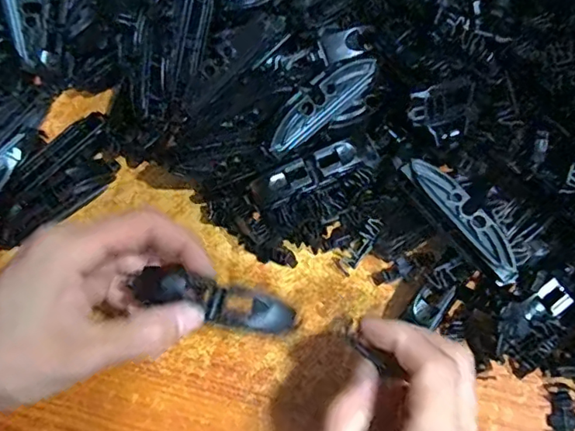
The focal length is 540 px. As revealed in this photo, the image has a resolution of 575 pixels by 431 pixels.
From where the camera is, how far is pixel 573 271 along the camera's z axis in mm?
260

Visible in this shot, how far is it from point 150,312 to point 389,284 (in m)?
0.133

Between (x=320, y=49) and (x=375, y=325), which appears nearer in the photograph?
(x=375, y=325)

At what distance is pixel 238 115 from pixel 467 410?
195 mm

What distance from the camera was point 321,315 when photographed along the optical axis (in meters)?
0.293

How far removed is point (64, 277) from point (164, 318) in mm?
42

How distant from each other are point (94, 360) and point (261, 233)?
11.9cm

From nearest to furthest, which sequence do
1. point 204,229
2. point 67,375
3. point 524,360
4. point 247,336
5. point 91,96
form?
1. point 67,375
2. point 524,360
3. point 247,336
4. point 204,229
5. point 91,96

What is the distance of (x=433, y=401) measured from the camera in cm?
19.5

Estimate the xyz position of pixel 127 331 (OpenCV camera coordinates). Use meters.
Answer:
(-0.064, 0.047, 0.219)

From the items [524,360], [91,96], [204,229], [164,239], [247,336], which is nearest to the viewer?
[164,239]

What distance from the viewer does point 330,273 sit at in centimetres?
30.3

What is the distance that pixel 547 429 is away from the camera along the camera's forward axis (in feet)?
0.836

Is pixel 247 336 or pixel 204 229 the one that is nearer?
pixel 247 336

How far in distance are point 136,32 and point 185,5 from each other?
41 millimetres

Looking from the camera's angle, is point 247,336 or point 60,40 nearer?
point 247,336

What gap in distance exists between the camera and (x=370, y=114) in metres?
0.299

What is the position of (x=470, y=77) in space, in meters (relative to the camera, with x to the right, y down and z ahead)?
(0.090, -0.067, 0.258)

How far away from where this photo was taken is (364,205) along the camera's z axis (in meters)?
0.299

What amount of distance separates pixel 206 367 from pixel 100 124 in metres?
0.169

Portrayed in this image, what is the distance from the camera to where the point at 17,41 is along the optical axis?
0.364m

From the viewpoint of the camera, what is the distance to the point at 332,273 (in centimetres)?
30.3

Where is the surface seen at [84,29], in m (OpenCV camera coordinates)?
(-0.129, -0.119, 0.349)
